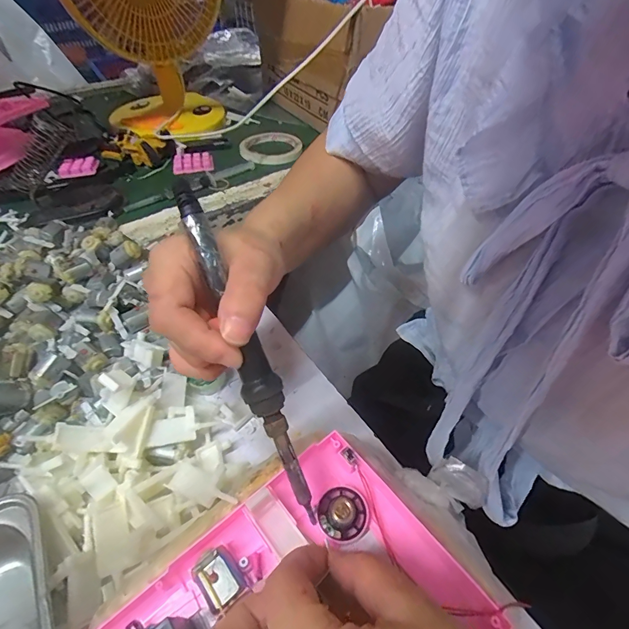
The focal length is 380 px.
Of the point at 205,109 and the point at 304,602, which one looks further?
the point at 205,109

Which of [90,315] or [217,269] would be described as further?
[90,315]

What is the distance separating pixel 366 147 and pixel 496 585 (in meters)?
0.314

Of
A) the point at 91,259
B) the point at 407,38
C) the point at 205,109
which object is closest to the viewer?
the point at 407,38

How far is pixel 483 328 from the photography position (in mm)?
241

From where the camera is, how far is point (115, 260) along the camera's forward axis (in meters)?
0.388

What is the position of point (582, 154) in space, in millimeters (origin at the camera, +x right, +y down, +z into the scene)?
(128, -77, 180)

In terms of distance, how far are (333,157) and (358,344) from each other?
0.650 m

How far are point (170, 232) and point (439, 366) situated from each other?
0.340 meters

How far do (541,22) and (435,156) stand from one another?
101mm

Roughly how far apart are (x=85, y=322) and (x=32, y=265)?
0.302 feet

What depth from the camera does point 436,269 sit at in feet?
0.914

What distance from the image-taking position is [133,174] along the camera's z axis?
55.6 cm

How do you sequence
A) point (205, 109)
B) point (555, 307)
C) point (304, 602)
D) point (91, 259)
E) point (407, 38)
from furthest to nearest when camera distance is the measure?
1. point (205, 109)
2. point (91, 259)
3. point (407, 38)
4. point (555, 307)
5. point (304, 602)

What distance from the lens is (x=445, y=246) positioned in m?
0.267

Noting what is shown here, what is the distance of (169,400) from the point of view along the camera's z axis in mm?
288

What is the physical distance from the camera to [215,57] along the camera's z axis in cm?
77.5

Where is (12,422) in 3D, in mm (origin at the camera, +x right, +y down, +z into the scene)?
(-228, 81, 284)

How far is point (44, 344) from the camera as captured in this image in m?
0.321

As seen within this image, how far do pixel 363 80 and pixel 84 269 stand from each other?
30.5 cm

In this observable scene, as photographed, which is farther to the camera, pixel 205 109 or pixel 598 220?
pixel 205 109

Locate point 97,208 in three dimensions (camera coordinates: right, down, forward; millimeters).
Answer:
(-274, -134, 476)

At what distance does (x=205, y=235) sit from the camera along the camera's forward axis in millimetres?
200
